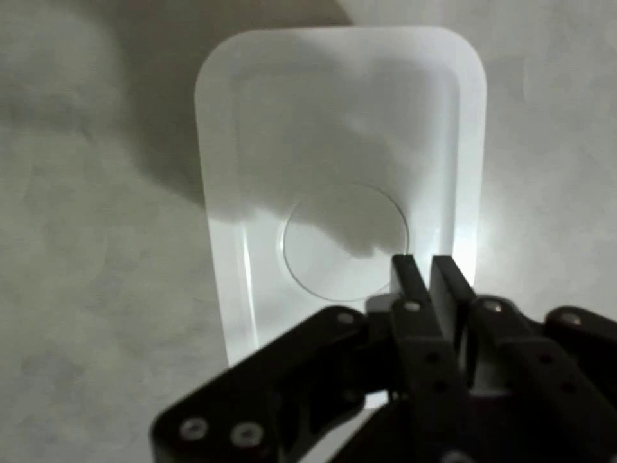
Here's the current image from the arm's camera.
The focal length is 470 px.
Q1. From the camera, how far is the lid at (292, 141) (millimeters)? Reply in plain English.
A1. Measured from the camera, the lid at (292, 141) is 176 mm away.

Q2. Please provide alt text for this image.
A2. A dark robotic gripper is positioned above a pale rectangular object on a mottled grey surface.

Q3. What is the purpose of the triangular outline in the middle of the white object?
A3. The outline in the middle of the white object is circular, not triangular.

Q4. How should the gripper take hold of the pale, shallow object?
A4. Gently, by its rim.

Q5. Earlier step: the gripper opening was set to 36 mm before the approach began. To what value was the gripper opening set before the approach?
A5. The gripper opening was set to 36 mm.

